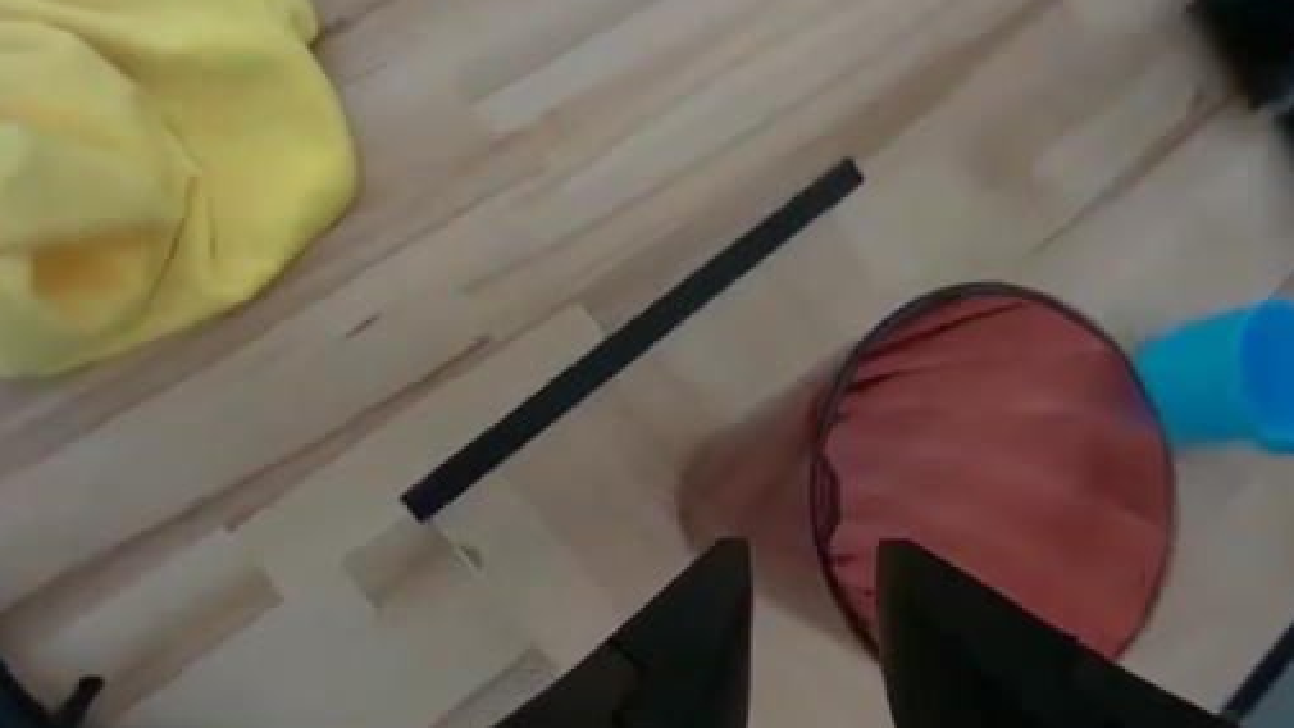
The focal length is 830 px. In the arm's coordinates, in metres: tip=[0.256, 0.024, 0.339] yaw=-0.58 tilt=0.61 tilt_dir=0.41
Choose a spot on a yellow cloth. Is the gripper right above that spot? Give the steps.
Yellow cloth: pixel (134, 152)
Going straight down, the gripper lands at: (568, 576)
Gap right in the picture ≈ -0.176 m
Gap up in the picture ≈ 0.180 m
Picture right, in the arm's axes = (cos(yaw), sin(yaw)) = (cos(-0.58), sin(-0.58)) = (0.836, -0.548)
Picture up, in the arm's axes = (-sin(yaw), cos(yaw)) = (0.548, 0.836)
Move = gap right × picture right + gap up × picture up = -0.176 × (0.836, -0.548) + 0.180 × (0.548, 0.836) = (-0.048, 0.247) m
Target = tip + move = (0.256, 0.024) + (-0.048, 0.247) = (0.208, 0.271) m
Distance to move = √((-0.048)² + 0.247²) = 0.252 m
Lined up (within 0.02 m)? 0.252 ≥ 0.02, so no
